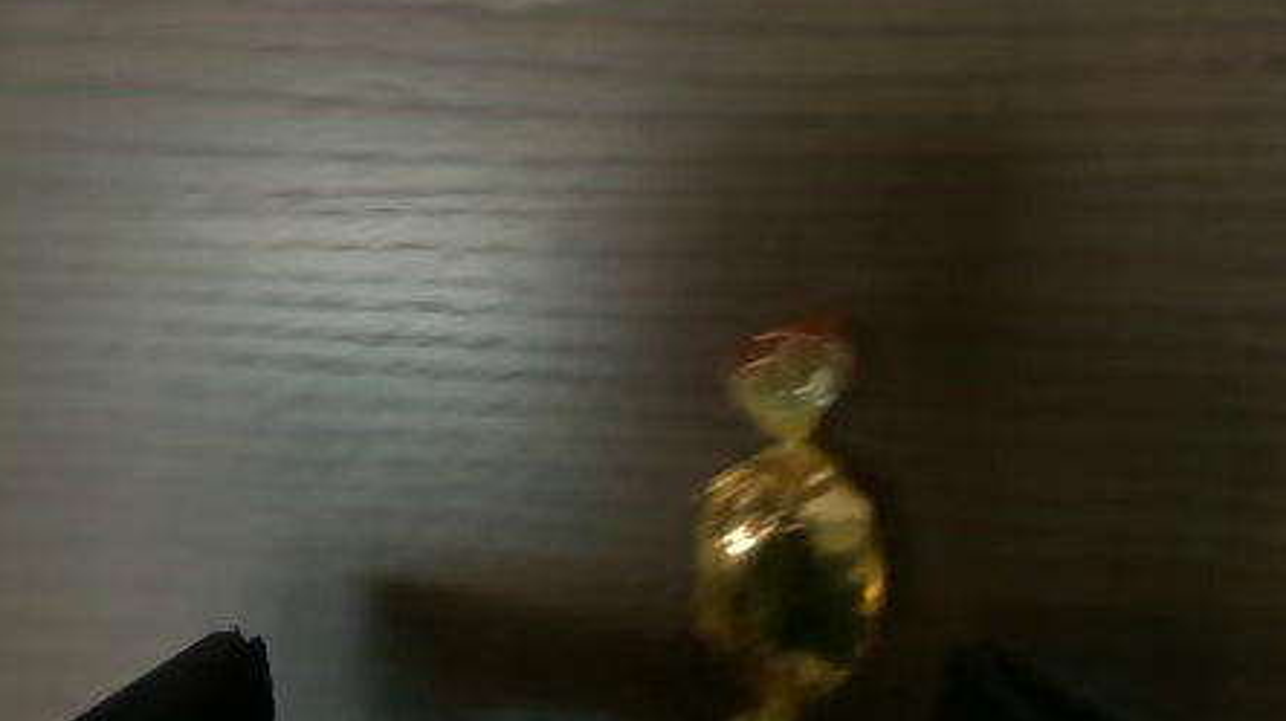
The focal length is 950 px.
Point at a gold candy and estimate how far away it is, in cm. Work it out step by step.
Location: (786, 560)
Edge pixels: (695, 576), (885, 587)
Apparent size = sqrt((885 - 695)^2 + (587 - 576)^2) = 190 px
Actual size: about 2.2 cm
Depth = focal length * actual size / apparent size = 950 * 2.2 / 190 = 11.0 cm
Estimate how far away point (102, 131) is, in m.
0.115
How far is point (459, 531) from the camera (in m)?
0.115
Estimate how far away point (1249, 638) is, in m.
0.111
